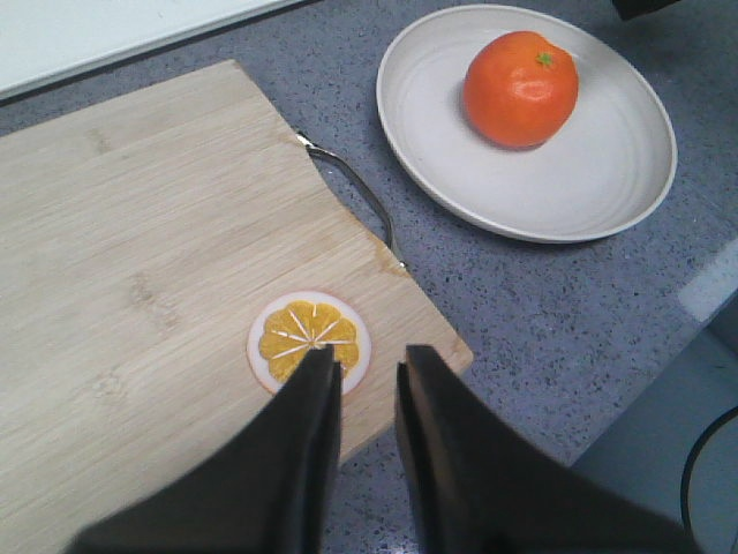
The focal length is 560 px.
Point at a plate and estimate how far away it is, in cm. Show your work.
Location: (597, 178)
Endpoints: (378, 76), (673, 174)
Apparent size = √((673 − 378)² + (174 − 76)²) = 311 px
Actual size ≈ 19.7 cm
Distance from the camera = focal length × actual size ÷ apparent size = 560 × 19.7 ÷ 311 = 35.5 cm
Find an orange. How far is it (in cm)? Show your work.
Location: (521, 83)
Endpoints: (472, 60), (565, 119)
Apparent size = √((565 − 472)² + (119 − 60)²) = 110 px
Actual size ≈ 6.8 cm
Distance from the camera = focal length × actual size ÷ apparent size = 560 × 6.8 ÷ 110 = 34.6 cm
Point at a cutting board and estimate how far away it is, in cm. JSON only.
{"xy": [165, 208], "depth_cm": 29.9}
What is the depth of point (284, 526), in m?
0.064
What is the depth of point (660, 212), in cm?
37.7
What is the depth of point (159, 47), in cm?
37.8
